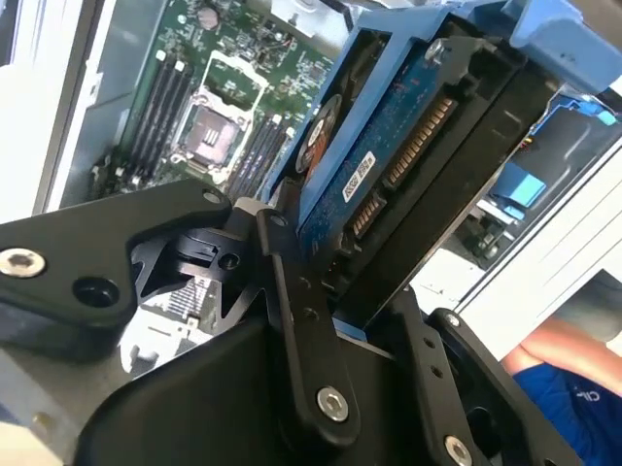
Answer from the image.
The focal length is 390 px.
How far into the scene is the spot at pixel [322, 167], counting from the camera? Answer in cm. No need to be exact. Just the number.
13
Work out how far the spot at pixel [44, 348] is from the camera's viewpoint. Answer in cm. No need to be exact. Just the number.
6
Less than 20 cm from the camera: is that where the spot at pixel [395, 37] is? Answer yes or no.
yes
